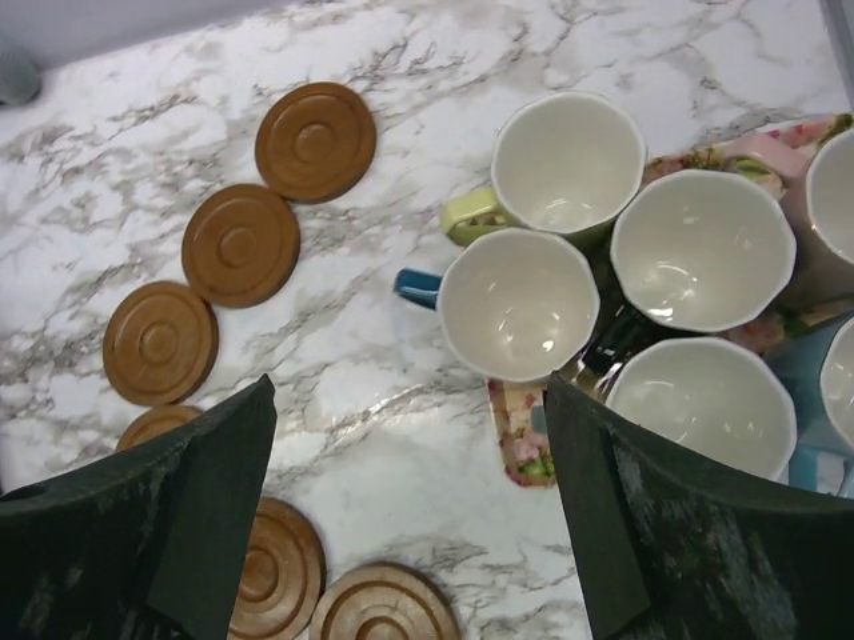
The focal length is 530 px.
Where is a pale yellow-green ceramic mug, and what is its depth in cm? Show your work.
Pixel: (570, 152)
Edge pixels: (495, 144), (608, 227)
Apparent span = sqrt((608 - 495)^2 + (227 - 144)^2) = 140 px
Physical span ≈ 7.8 cm
Distance from the camera = focal length * physical span / apparent span = 530 * 7.8 / 140 = 29.5 cm
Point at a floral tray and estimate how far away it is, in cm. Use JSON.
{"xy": [517, 403], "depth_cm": 37.6}
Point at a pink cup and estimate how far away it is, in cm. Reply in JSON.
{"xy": [817, 203], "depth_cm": 25.0}
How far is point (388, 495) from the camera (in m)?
0.389
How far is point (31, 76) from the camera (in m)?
0.532
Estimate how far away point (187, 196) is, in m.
0.480
